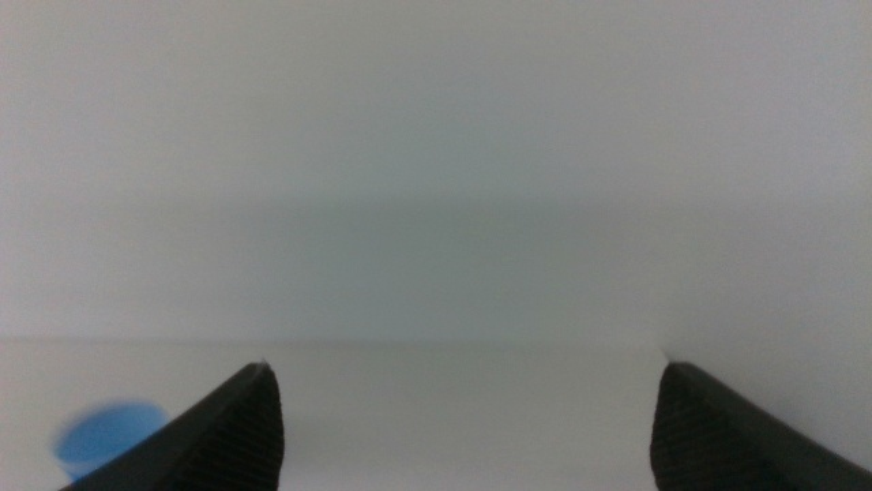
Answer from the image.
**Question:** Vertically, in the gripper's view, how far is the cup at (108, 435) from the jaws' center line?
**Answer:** Down by 0.219 metres.

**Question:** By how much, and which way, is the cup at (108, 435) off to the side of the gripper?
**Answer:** Left by 0.250 metres.

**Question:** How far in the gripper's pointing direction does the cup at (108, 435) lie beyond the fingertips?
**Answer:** 0.282 metres.

